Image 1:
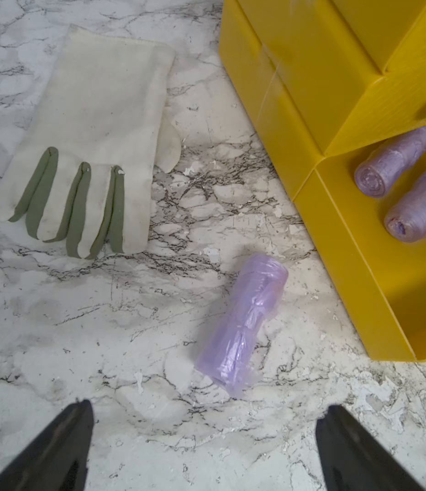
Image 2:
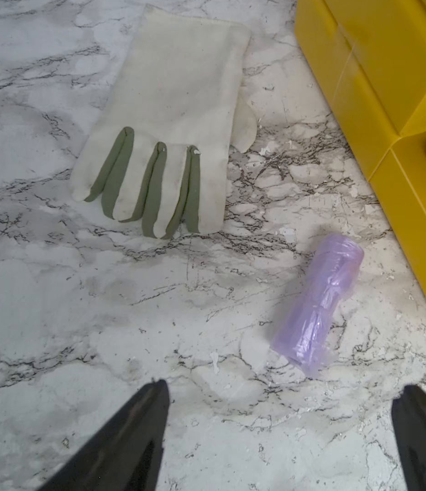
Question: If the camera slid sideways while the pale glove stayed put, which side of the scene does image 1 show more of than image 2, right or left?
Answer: Right

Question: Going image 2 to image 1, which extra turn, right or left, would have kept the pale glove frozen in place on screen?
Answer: Left

